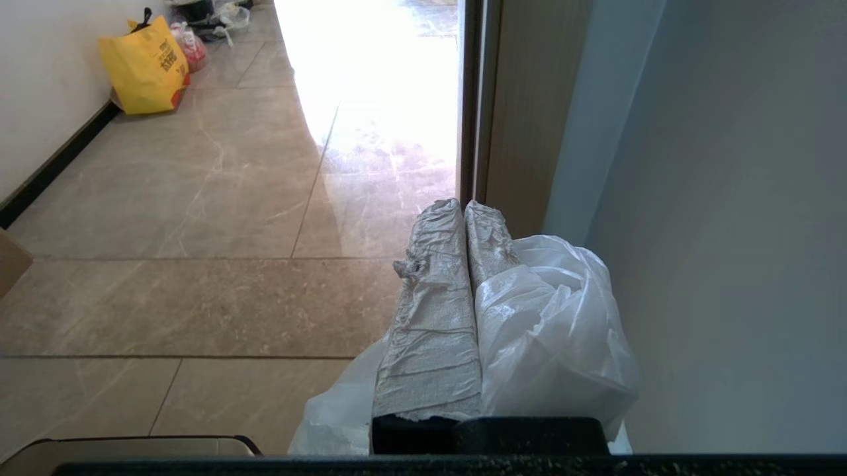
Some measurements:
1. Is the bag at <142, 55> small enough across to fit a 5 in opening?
no
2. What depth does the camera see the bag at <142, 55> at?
135.3 cm, roughly.
